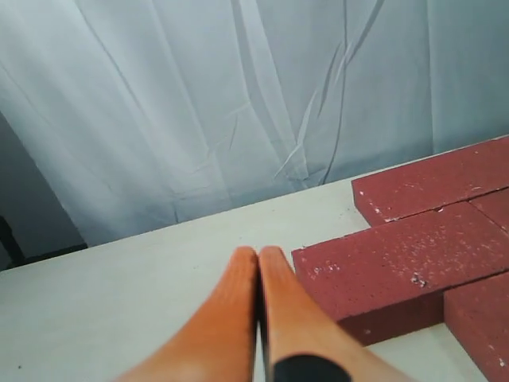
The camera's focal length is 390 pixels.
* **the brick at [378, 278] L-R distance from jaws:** Right by 0.136m
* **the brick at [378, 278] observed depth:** 0.432m
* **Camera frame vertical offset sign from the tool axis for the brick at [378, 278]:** Down
